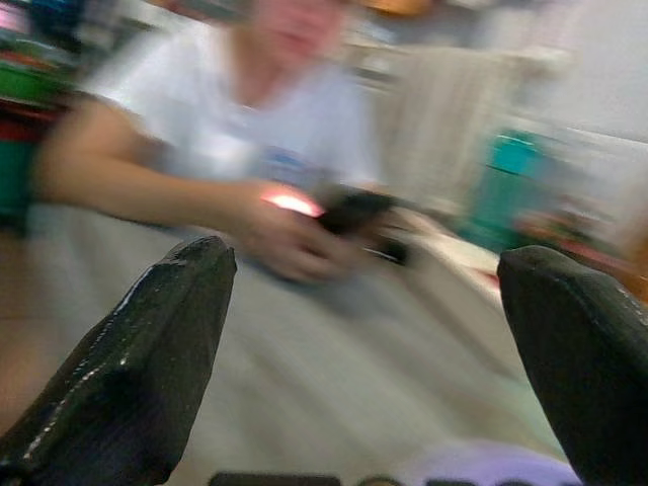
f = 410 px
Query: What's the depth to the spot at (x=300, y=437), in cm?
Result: 21.8
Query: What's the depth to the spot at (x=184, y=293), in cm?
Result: 7.1
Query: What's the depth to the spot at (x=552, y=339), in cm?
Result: 8.0
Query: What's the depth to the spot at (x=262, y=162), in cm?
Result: 63.8
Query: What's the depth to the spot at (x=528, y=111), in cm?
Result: 75.8
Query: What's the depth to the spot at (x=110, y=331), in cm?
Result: 6.2
